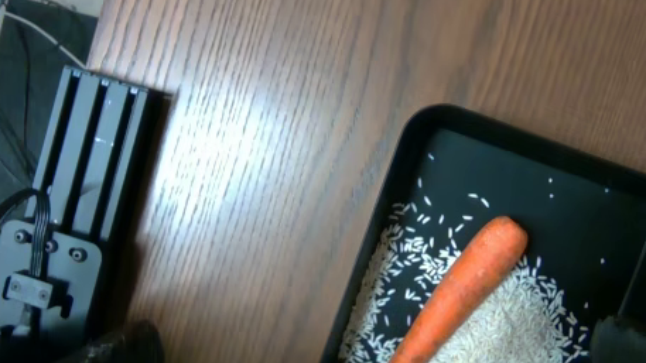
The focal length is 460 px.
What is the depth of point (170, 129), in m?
0.31
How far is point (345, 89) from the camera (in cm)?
30.3
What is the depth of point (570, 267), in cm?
30.0
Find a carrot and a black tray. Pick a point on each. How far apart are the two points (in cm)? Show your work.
Carrot: pixel (482, 266), depth ≈ 27.7 cm
Black tray: pixel (618, 216), depth ≈ 29.8 cm
Offset across the image ≈ 9.8 cm
Depth offset = 29.8 - 27.7 = 2.1 cm
Distance = √(offset across the image² + depth offset²) = √(9.8² + 2.1²) = 10.0 cm
